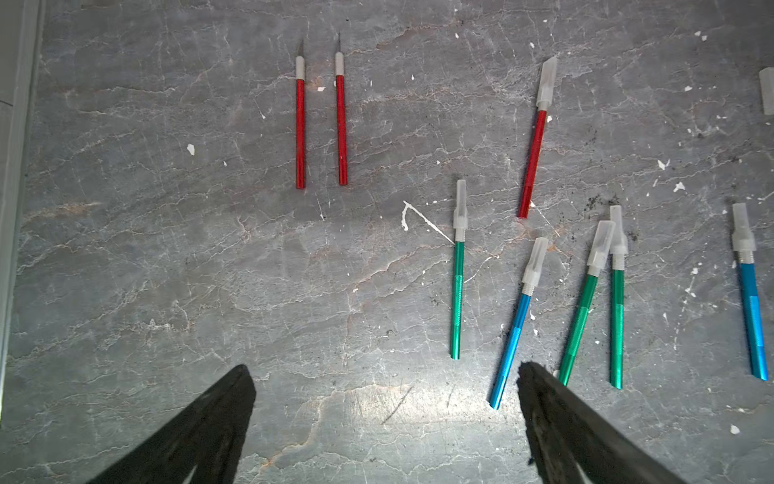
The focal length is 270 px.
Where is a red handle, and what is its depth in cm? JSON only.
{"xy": [541, 113], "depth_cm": 24.5}
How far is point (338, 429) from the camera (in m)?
0.231
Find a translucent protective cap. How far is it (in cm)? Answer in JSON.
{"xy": [606, 227], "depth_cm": 23.8}
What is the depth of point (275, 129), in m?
0.249
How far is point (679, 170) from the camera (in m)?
0.252
